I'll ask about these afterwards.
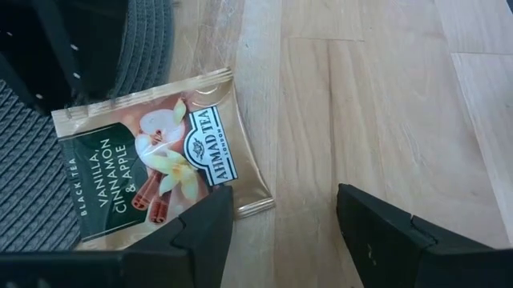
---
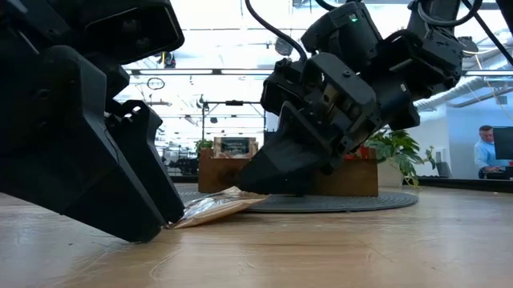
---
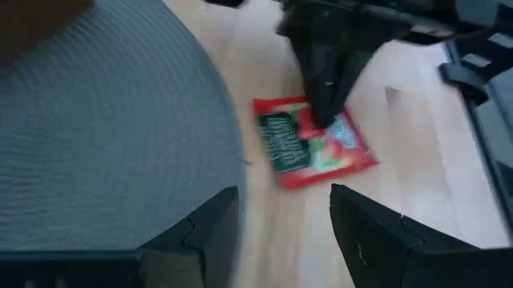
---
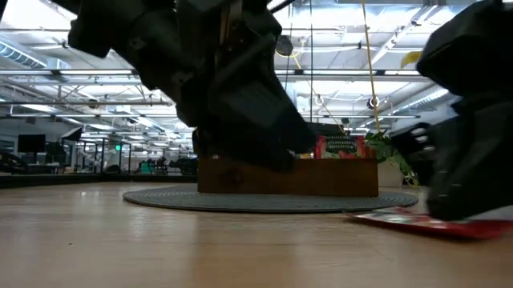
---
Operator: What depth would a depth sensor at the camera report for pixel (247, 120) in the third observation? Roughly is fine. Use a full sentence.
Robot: The picture puts pixel (247, 120) in the third observation at a depth of 176mm.
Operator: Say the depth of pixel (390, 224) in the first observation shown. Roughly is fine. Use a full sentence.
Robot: The distance from the camera to pixel (390, 224) in the first observation shown comes out to 70mm.
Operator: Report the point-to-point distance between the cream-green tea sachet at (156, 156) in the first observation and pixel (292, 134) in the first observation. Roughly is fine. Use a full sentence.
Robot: The 3D distance between the cream-green tea sachet at (156, 156) in the first observation and pixel (292, 134) in the first observation comes to 61mm.
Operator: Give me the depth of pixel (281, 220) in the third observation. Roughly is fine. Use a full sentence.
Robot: The distance between the lens and pixel (281, 220) in the third observation is 149mm.
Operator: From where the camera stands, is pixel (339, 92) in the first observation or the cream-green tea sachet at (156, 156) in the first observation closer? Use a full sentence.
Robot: Between pixel (339, 92) in the first observation and the cream-green tea sachet at (156, 156) in the first observation, the lens is nearest to the cream-green tea sachet at (156, 156) in the first observation.
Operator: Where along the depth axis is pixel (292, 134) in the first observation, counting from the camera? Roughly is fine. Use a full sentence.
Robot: From the lens, pixel (292, 134) in the first observation is about 122mm away.
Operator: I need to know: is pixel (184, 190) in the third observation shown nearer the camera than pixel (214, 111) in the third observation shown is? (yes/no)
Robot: yes
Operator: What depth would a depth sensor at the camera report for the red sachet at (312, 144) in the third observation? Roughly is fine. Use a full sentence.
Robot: The distance from the camera to the red sachet at (312, 144) in the third observation comes out to 180mm.
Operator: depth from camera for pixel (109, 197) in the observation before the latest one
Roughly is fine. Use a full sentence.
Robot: Along the camera's viewing axis, pixel (109, 197) in the observation before the latest one is 129mm out.
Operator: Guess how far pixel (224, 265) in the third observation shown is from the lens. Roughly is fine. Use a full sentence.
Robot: From where the picture was taken, pixel (224, 265) in the third observation shown is about 79mm away.
